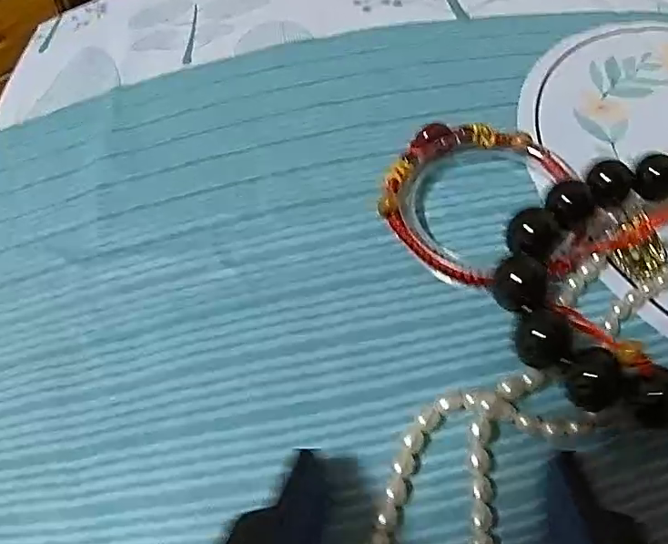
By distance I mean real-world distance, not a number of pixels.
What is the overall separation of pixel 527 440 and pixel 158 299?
11.1cm

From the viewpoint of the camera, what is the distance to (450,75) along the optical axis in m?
0.210

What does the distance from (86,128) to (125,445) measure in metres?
0.149

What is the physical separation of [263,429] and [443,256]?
69 millimetres

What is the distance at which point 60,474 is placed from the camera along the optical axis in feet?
0.443

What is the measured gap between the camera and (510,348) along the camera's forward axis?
13.8 centimetres

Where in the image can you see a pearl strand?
(477, 484)

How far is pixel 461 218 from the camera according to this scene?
0.543ft

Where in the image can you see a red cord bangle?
(420, 200)

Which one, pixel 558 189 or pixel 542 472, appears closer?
pixel 542 472

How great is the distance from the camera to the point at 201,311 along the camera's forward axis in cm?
15.9

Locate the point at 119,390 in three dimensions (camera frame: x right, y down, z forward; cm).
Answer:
(-6.1, 3.1, 14.7)

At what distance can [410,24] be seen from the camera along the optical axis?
23.8cm

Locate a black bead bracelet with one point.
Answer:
[543, 336]

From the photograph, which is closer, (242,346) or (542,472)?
(542,472)

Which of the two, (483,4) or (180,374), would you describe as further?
(483,4)

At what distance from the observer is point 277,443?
0.132 meters

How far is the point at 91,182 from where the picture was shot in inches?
7.95

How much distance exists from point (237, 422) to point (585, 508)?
8.6 centimetres

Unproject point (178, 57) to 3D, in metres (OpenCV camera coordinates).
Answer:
(-0.076, -0.101, 0.247)
